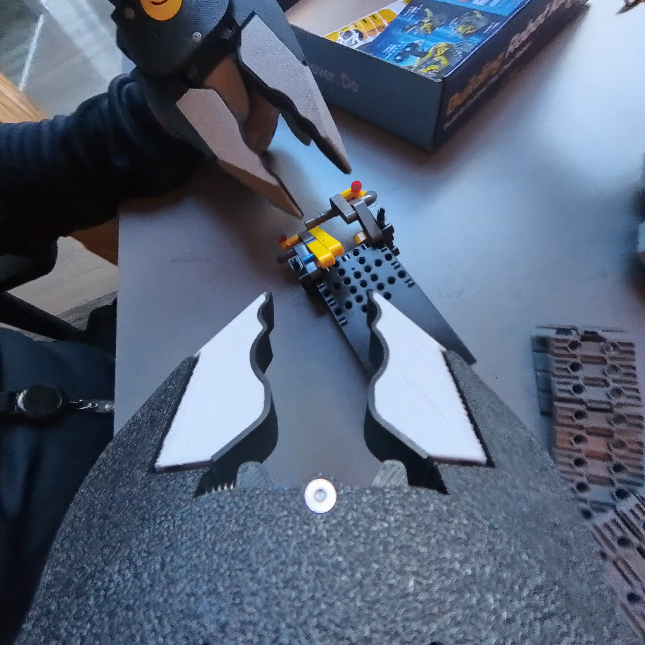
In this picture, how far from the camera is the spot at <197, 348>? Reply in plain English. Somewhere near 0.222 m.
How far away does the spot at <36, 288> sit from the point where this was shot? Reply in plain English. The camera is 1.356 m from the spot at <36, 288>.
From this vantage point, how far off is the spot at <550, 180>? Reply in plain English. 0.202 m.
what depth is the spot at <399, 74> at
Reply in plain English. About 0.200 m.
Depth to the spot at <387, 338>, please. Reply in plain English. I'd say 0.101 m.
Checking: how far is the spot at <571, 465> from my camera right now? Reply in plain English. Approximately 0.139 m.
